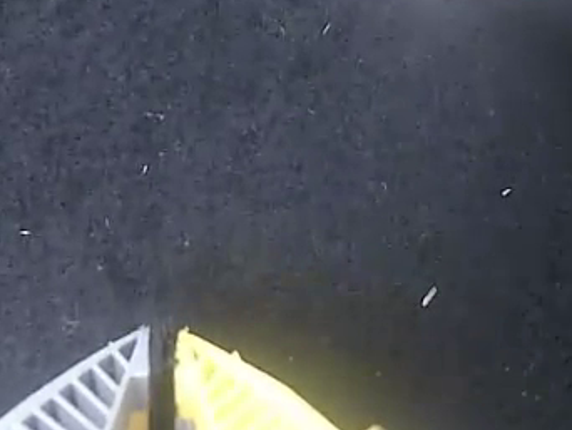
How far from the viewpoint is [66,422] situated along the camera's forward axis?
10.7 cm

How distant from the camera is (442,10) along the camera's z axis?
164mm

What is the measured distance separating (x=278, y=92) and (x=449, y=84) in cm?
3.6

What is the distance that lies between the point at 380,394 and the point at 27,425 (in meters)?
0.072

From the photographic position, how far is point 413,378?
0.151 meters

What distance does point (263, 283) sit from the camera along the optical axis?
0.154 metres

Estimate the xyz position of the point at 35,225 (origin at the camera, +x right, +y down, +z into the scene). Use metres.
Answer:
(-0.052, 0.002, 0.156)

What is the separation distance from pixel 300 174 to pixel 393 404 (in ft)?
0.163

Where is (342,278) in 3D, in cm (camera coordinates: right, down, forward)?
(1.1, 1.3, 15.5)

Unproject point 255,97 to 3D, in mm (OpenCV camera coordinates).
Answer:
(-7, -25, 161)

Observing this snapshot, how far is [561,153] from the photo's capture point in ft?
0.524

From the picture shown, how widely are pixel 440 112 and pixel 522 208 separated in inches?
1.00

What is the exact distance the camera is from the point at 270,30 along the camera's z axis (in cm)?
16.4

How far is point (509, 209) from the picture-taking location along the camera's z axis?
0.158 meters

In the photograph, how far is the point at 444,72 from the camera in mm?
163

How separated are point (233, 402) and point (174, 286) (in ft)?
0.155

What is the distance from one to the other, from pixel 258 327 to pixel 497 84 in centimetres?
7.1

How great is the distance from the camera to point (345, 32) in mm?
164
